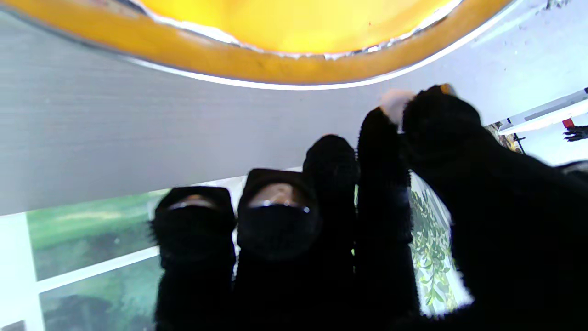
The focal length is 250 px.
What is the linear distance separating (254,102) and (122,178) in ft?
0.610

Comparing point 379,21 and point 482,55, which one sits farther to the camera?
point 482,55

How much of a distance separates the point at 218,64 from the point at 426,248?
759mm

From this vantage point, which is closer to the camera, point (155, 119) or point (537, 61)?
point (155, 119)

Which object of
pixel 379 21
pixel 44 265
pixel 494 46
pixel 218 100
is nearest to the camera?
pixel 379 21

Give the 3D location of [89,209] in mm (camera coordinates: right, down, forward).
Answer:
(-264, 57, 310)

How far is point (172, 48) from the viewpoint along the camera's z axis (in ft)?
0.291

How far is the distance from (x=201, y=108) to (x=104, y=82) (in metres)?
0.056

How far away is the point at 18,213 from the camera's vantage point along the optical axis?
0.895 ft

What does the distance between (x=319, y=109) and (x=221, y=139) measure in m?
0.094

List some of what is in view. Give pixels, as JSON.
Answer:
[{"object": "small white cotton ball", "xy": [395, 103]}]

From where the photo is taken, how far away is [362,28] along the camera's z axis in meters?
0.126

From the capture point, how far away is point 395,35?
13.9 centimetres

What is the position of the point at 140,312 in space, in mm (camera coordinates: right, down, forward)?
(-202, 188, 313)

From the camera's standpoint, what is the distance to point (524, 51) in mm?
239

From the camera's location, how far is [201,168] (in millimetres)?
311

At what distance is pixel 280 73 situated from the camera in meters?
0.123

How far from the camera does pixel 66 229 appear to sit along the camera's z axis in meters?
0.292
